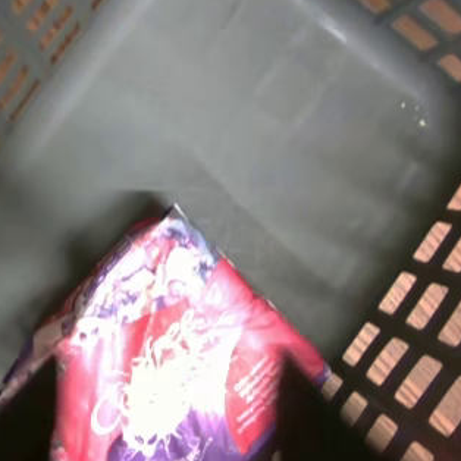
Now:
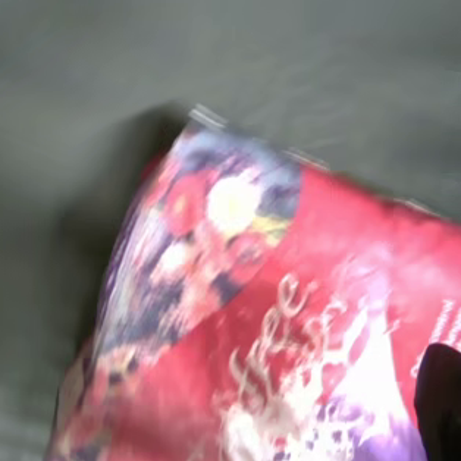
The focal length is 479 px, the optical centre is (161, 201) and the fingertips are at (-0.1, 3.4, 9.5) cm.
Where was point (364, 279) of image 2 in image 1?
[228, 328]
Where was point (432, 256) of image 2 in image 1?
[266, 330]
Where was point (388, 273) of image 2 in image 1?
[241, 330]
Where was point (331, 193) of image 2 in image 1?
[229, 277]
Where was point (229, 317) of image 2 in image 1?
[155, 320]
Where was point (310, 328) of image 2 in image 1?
[192, 342]
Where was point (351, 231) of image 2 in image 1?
[231, 301]
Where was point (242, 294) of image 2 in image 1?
[166, 310]
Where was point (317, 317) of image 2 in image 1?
[197, 338]
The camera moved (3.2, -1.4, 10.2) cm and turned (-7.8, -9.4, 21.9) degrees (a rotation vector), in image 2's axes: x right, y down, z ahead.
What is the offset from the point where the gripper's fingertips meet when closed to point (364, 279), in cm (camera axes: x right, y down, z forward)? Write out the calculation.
Match in image 1: (228, 328)
Lens distortion: small
Corrected for the turn = (228, 328) rotated by (7.8, 9.4, -21.9) degrees = (338, 216)
Parallax in y = 216 - 279 = -63 px
Pixels from centre = 216 - 201 = 15 px
Depth = (focal length × move down - pixels from centre × move ahead) / parallax = (479 × (-1.4) - 15 × 10.2) / (-63) = (-670.6 - 153) / (-63) = -823.6 / (-63) = 13.1 cm
Right of the camera = (x - centre x) × depth / focal length = (364 - 161) × 13.1 / 479 = 5.6 cm
Down from the camera = (y - centre y) × depth / focal length = (279 - 201) × 13.1 / 479 = 2.1 cm
Offset = (right, down, depth) - fingertips = (5.6, 2.1, 13.1) - (-0.1, 3.4, 9.5) = (5.7, -1.3, 3.6) cm
Would closing now pinch that exact spot? no
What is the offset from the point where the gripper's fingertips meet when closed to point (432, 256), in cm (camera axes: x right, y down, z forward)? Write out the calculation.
Match in image 1: (266, 330)
Lens distortion: small
Corrected for the turn = (266, 330) rotated by (7.8, 9.4, -21.9) degrees = (378, 204)
Parallax in x = 378 - 432 = -54 px
Pixels from centre = 378 - 161 = 217 px
Depth = (focal length × move right - pixels from centre × move ahead) / parallax = (479 × 3.2 - 217 × 10.2) / (-54) = (1532.8 - 2213.4) / (-54) = -680.6 / (-54) = 12.6 cm
Right of the camera = (x - centre x) × depth / focal length = (432 - 161) × 12.6 / 479 = 7.1 cm
Down from the camera = (y - centre y) × depth / focal length = (256 - 201) × 12.6 / 479 = 1.4 cm
Offset = (right, down, depth) - fingertips = (7.1, 1.4, 12.6) - (-0.1, 3.4, 9.5) = (7.2, -2.0, 3.1) cm
Would closing now pinch that exact spot? no
